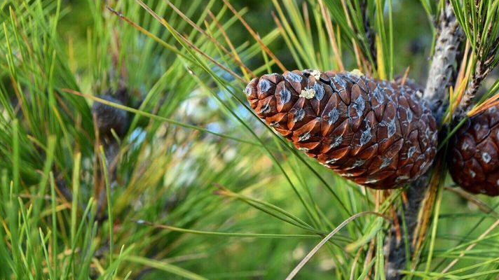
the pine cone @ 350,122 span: 83mm
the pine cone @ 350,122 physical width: 41mm
